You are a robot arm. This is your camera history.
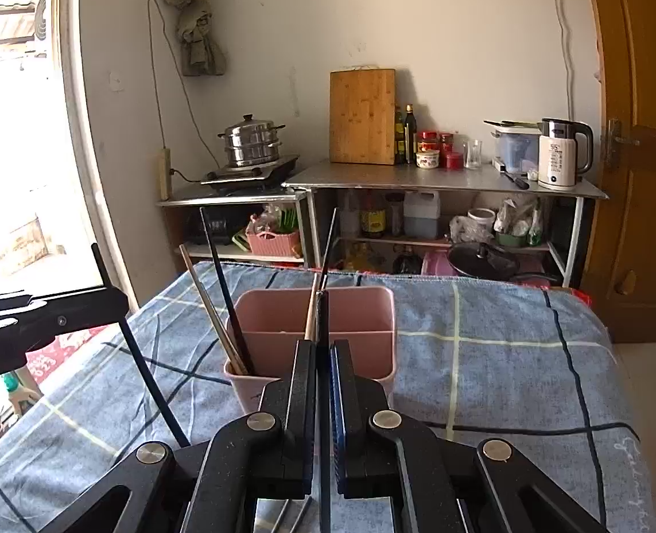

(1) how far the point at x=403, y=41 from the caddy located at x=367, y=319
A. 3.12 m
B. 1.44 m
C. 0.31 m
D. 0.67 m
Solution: B
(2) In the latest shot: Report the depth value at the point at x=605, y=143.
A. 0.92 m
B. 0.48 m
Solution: A
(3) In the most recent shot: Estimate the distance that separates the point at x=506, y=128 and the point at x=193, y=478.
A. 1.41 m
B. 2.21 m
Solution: A
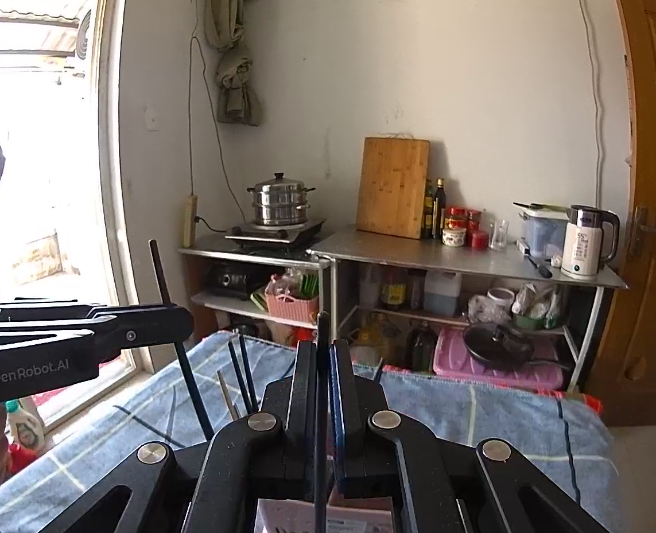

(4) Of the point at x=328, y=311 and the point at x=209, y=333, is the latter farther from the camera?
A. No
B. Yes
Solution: B
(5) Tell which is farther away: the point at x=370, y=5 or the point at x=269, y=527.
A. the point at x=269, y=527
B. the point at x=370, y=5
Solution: B
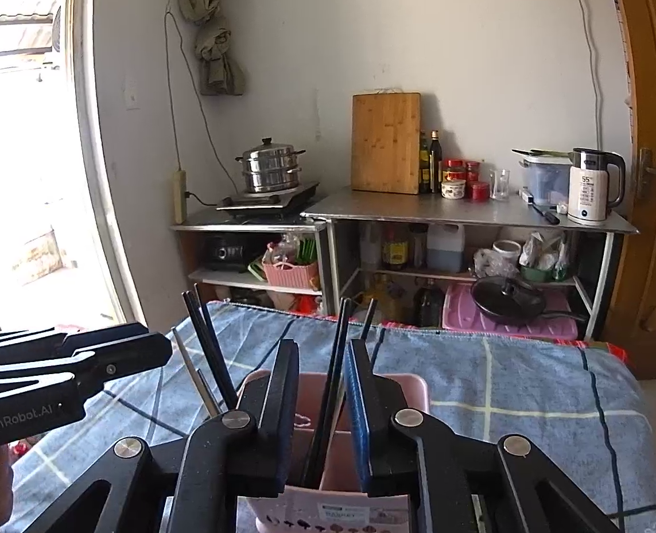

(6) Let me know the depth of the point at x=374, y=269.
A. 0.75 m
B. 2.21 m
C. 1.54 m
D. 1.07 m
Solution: C
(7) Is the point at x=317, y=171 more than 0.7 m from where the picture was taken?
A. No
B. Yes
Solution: B
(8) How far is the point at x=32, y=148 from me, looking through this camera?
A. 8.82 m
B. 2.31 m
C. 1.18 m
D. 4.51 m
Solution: B
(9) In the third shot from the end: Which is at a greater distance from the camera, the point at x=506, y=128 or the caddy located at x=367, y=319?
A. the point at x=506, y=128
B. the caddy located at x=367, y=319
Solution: A
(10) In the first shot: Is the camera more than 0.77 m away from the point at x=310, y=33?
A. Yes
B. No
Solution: A
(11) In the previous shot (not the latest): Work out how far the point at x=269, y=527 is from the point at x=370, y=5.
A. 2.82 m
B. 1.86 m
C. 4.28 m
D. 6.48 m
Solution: B
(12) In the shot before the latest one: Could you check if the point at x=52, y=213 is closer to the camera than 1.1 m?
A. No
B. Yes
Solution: A
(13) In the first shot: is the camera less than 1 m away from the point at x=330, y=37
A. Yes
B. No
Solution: B
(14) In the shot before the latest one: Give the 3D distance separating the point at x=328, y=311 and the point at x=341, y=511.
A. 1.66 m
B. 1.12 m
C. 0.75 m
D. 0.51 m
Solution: B
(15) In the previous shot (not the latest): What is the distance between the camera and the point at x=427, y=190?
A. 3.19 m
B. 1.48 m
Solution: B
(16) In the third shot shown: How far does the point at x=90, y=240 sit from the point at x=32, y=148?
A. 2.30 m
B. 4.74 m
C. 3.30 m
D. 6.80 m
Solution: A
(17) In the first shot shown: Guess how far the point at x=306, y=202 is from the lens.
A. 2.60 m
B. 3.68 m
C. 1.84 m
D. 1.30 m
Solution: D
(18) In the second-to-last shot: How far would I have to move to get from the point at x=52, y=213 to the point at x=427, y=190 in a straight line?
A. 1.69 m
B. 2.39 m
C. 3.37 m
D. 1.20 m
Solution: C
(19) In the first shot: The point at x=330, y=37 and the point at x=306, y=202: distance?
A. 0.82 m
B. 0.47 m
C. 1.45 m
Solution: A
